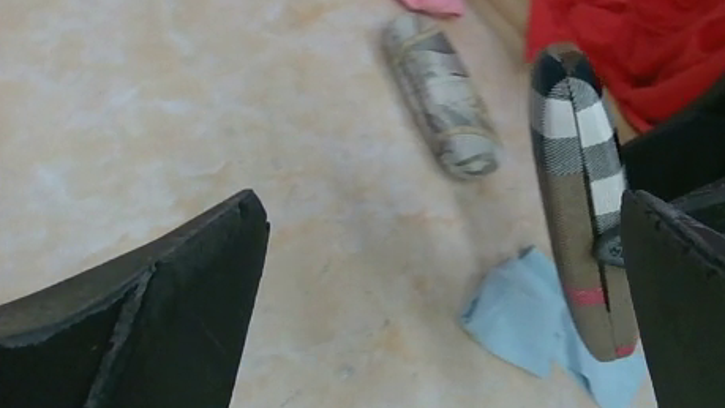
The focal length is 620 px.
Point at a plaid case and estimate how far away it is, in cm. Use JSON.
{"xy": [577, 151], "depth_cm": 25.2}
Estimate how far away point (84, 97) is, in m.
0.380
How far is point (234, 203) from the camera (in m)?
0.132
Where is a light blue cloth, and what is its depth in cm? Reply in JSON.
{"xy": [517, 317], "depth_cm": 44.6}
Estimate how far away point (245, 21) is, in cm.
48.1
